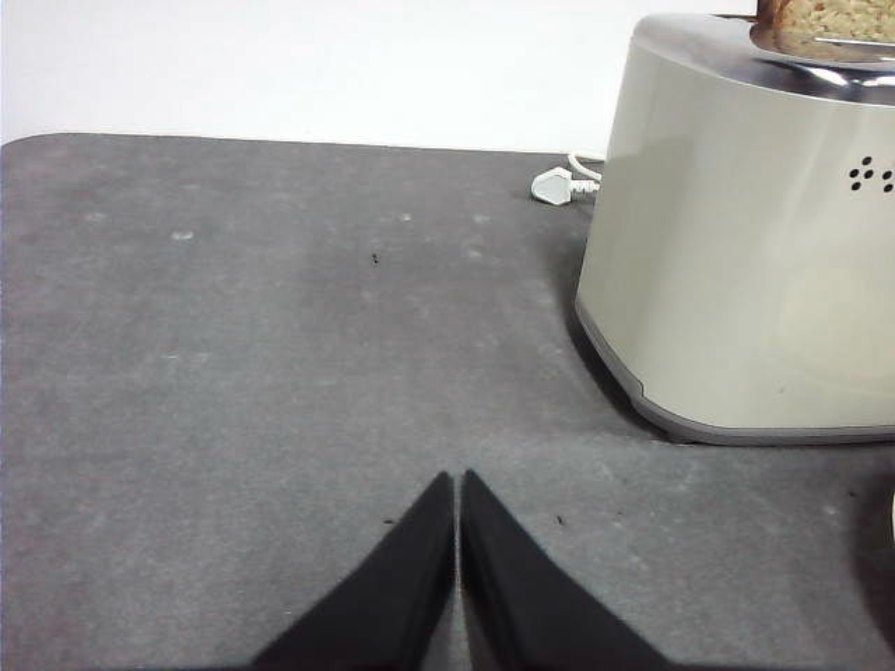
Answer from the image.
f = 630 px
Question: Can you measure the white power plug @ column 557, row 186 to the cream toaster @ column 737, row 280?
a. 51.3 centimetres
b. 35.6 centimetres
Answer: b

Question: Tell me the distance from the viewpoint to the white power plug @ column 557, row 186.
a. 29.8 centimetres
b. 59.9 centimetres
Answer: b

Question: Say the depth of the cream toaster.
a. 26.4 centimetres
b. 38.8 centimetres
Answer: a

